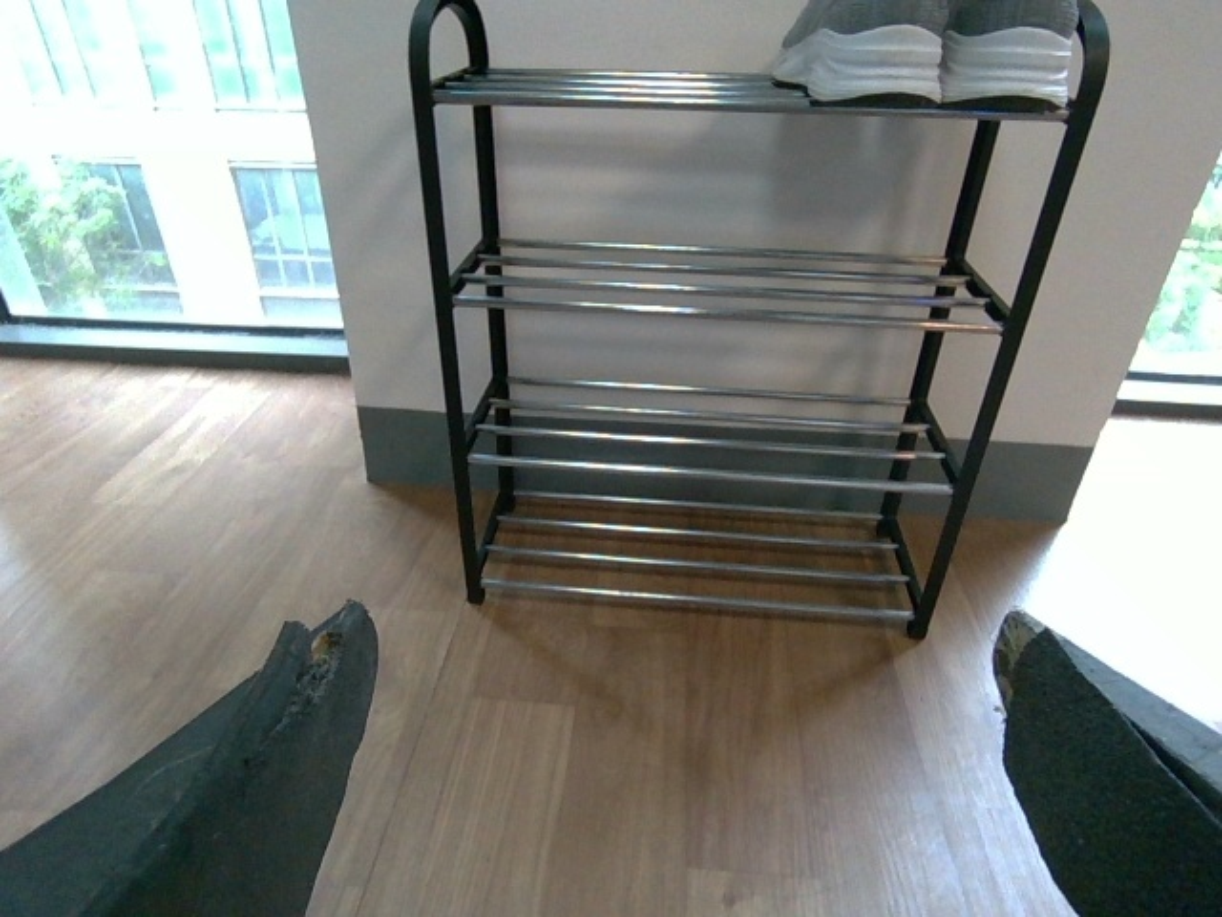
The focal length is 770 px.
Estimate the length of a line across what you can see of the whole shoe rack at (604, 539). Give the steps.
True size ≈ 48.3 cm
Edge pixels: (436, 319), (1028, 319)
Size in the image = 1028 − 436 = 592 px
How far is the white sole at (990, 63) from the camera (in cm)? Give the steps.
True size ≈ 7.4 cm
Edge pixels: (944, 61), (1068, 67)
Size in the image = √((1068 − 944)² + (67 − 61)²) = 124 px
Depth = focal length × true size ÷ size in the image = 770 × 7.4 ÷ 124 = 46.0 cm
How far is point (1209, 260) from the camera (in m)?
1.22
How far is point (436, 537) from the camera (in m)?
0.95
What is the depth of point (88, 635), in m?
0.80
